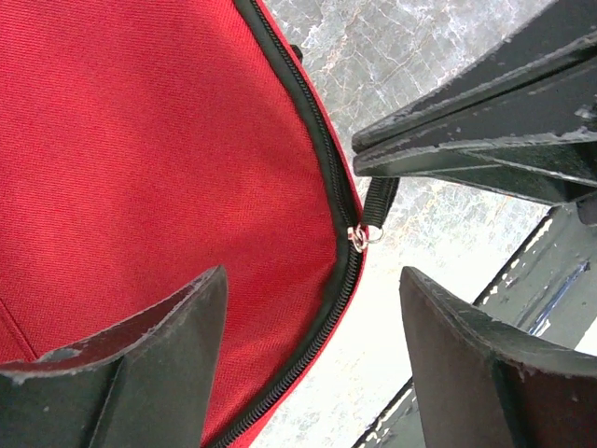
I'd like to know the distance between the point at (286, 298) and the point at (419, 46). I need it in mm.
251 millimeters
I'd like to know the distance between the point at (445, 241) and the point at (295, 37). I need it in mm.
196 millimeters
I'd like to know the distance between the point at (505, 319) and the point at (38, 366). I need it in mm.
364 millimeters
